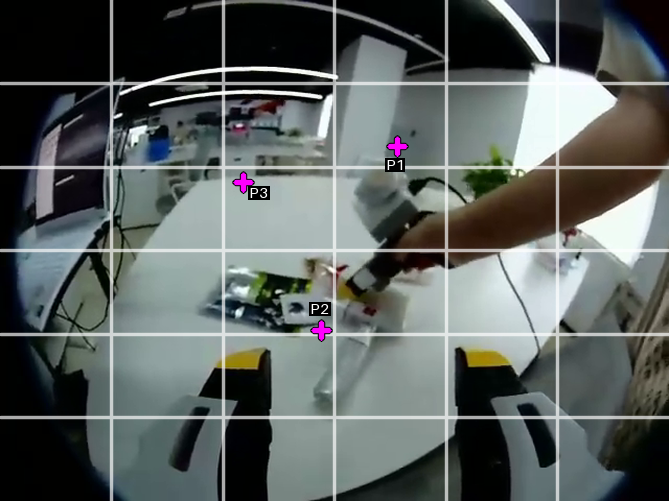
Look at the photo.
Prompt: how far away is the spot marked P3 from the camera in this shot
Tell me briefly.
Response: Around 0.889 m.

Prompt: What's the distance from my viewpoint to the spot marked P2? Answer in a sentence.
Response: It's 0.285 m away.

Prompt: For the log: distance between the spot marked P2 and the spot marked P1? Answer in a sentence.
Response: That's roughly 3.658 m.

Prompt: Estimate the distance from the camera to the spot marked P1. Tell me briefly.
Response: 3.305 m.

